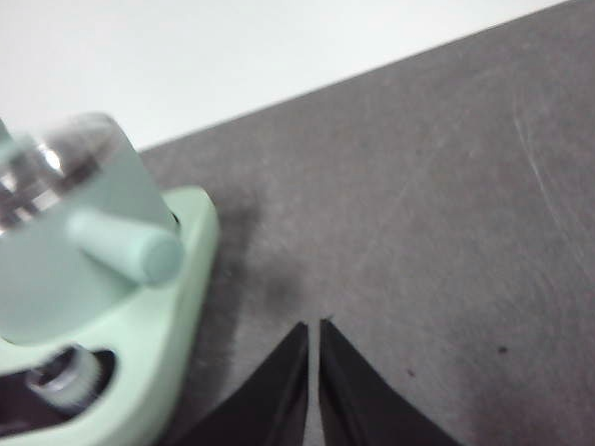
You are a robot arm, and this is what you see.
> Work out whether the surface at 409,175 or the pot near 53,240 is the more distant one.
The surface at 409,175 is more distant.
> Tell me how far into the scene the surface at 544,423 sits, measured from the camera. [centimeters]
Its depth is about 21.0 centimeters.
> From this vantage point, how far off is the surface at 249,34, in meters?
The surface at 249,34 sits about 0.656 meters away.
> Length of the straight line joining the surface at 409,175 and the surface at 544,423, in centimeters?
They're about 25.2 centimeters apart.
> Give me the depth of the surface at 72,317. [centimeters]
Looks like 30.1 centimeters.
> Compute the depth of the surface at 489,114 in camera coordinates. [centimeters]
That's 45.7 centimeters.
